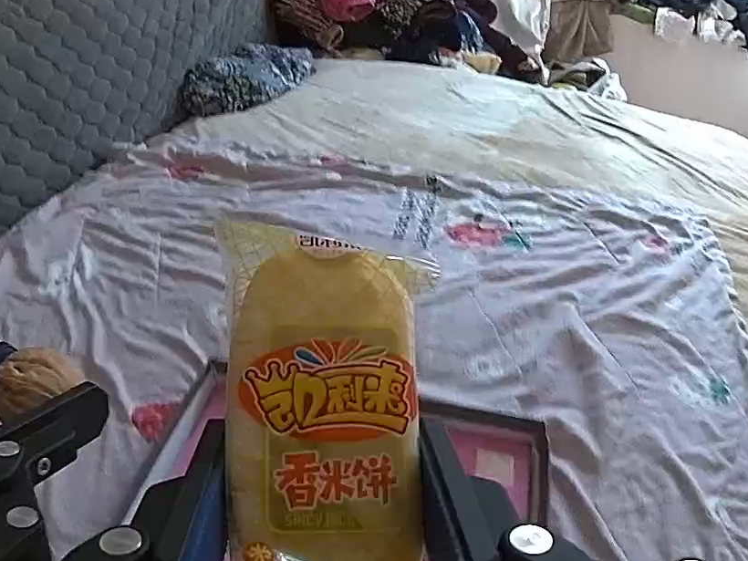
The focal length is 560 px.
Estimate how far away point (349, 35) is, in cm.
164.1
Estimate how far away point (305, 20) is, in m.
1.57
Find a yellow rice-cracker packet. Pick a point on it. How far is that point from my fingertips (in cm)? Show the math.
Where the fingertips would meet: pixel (332, 444), depth ~ 12.9 cm
Yellow rice-cracker packet: pixel (320, 366), depth ~ 11.1 cm
Ahead = object depth - fingertip depth = 11.1 - 12.9 = -1.8 cm
Right of the fingertips ~ -0.2 cm
Down from the fingertips ~ -2.1 cm
Straight-line distance = sqrt(ahead**2 + right**2 + down**2) = sqrt((-1.8)**2 + (-0.2)**2 + (-2.1)**2) = 2.8 cm
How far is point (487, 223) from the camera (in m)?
0.75
